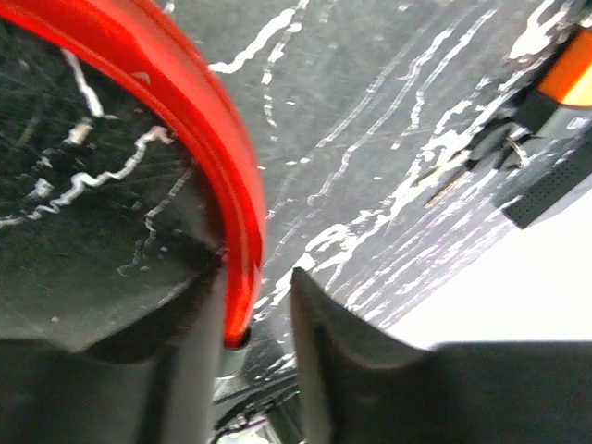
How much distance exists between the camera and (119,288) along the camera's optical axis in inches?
4.67

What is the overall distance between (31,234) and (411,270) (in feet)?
1.143

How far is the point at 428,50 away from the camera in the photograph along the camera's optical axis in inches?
4.73

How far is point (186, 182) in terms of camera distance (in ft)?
0.329

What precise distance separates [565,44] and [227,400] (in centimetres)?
36.4

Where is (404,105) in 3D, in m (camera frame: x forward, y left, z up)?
(0.137, -0.036, 0.039)

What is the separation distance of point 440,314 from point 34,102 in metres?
0.711

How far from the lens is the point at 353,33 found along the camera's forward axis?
0.316 ft

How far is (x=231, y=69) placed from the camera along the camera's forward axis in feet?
0.269

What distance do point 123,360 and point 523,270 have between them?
683mm

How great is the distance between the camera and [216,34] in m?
0.074

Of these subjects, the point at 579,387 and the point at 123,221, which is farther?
the point at 123,221

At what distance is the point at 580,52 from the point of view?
0.557 feet

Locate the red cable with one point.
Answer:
[184, 103]

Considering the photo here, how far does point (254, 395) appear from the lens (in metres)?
0.435

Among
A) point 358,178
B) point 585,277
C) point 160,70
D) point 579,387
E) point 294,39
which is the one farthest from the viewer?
point 585,277

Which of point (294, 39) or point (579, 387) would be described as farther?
point (294, 39)

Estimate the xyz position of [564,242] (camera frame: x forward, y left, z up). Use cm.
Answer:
(61.2, -38.8, -3.0)
